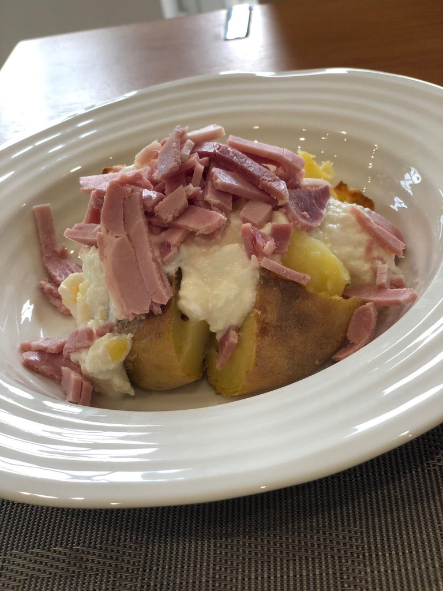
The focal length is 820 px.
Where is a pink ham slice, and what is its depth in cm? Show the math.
Position in the image: (129, 254)
Opposite edges: (114, 181), (142, 314)
Apparent size = √((142 − 114)² + (314 − 181)²) = 136 px
Physical size ≈ 5.5 cm
Depth = focal length × physical size / apparent size = 820 × 5.5 / 136 = 33.2 cm
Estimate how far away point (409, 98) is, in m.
0.411
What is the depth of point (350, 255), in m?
0.352
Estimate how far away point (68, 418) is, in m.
0.304
